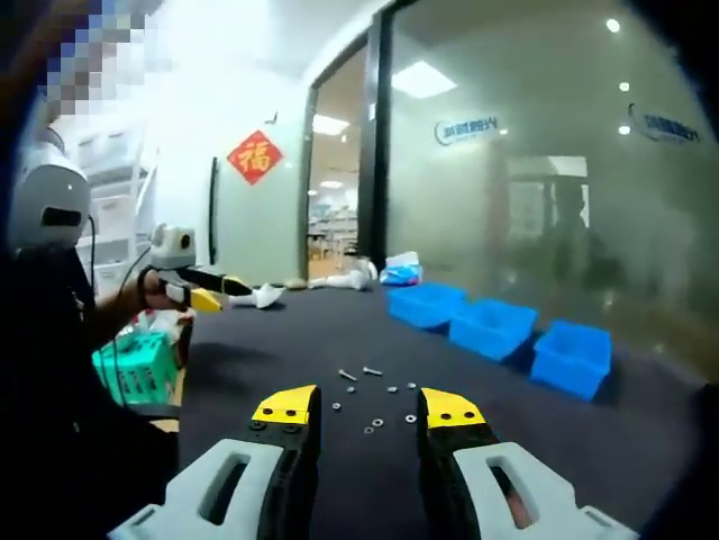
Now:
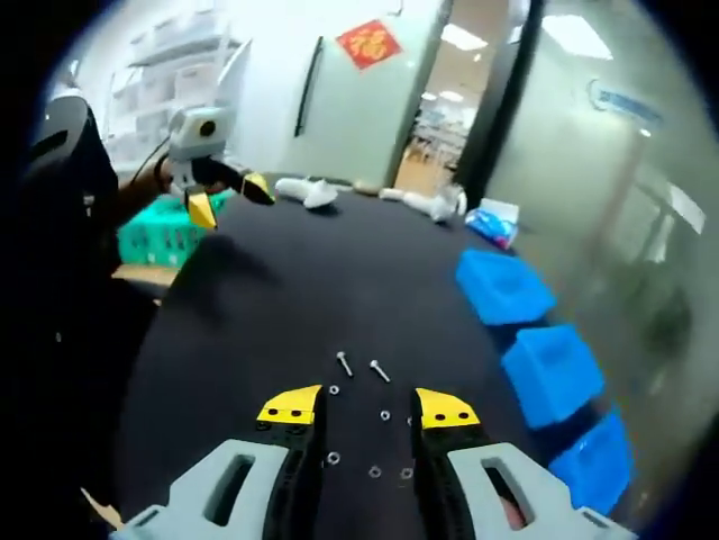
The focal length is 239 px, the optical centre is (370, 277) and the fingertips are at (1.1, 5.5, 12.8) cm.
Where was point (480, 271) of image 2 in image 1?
[407, 298]
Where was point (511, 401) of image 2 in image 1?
[473, 356]
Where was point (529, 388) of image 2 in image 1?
[480, 339]
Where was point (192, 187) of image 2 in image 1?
[188, 285]
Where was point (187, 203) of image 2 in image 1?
[188, 297]
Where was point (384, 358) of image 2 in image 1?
[370, 366]
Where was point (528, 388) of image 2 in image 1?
[479, 340]
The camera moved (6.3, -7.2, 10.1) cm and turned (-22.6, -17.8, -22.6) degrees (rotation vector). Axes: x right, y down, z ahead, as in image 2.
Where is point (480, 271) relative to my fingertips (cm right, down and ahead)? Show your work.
Same point in image 1: (407, 298)
Lens distortion: small
With the camera's turn undone = (407, 298) rotated by (22.6, 17.8, 22.6) degrees = (498, 231)
Shift in y = 231 - 271 = -40 px
Pixels from centre = 231 - 277 = -46 px
Depth = (focal length * move down - pixels from centre * move ahead) / shift = (239 * (-7.2) - (-46) * 10.1) / (-40) = (-1720.8 - (-464.6)) / (-40) = -1256.2 / (-40) = 31.4 cm
Right of the camera: about 15.6 cm
Down from the camera: about -0.8 cm
From the fingertips = (right, down, depth) - fingertips = (15.6, -0.8, 31.4) - (1.1, 5.5, 12.8) = (14.5, -6.3, 18.6) cm
Between the fingers? no
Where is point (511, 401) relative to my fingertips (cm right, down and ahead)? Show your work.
Same point in image 1: (473, 356)
Lens distortion: too large to triangulate
Estimated depth: about 21.6 cm
Right of the camera: about 16.5 cm
Down from the camera: about 14.5 cm
From the fingertips = (right, down, depth) - fingertips = (16.5, 14.5, 21.6) - (1.1, 5.5, 12.8) = (15.4, 9.0, 8.8) cm
Between the fingers? no
